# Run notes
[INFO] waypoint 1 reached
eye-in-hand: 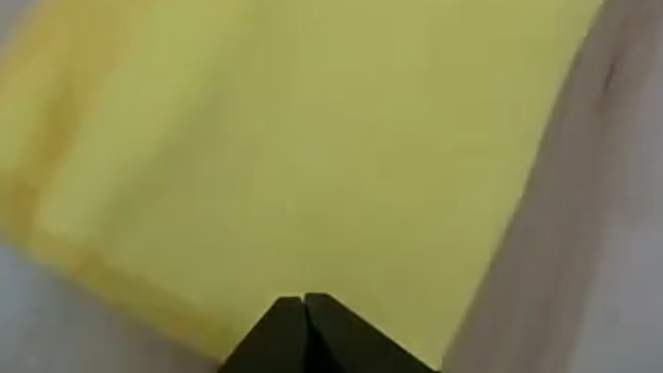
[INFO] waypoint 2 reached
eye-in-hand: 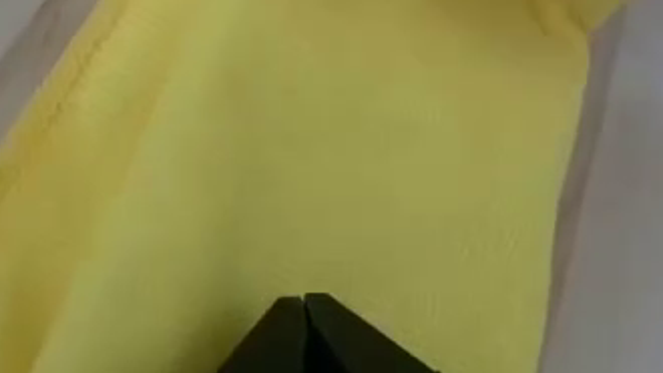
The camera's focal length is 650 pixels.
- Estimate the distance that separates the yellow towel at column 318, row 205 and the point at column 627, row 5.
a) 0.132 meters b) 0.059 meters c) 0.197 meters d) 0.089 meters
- a
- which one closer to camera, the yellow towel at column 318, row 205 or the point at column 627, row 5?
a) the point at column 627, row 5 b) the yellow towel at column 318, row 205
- b
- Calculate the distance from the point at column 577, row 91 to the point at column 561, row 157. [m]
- 0.019 meters
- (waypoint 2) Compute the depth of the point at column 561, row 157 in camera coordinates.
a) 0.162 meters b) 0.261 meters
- a
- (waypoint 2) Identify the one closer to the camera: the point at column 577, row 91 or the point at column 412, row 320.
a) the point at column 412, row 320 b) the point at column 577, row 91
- a
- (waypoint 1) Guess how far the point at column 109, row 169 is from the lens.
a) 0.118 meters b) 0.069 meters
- a
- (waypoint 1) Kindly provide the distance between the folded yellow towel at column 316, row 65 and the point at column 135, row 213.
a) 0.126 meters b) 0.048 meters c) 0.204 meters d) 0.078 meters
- b
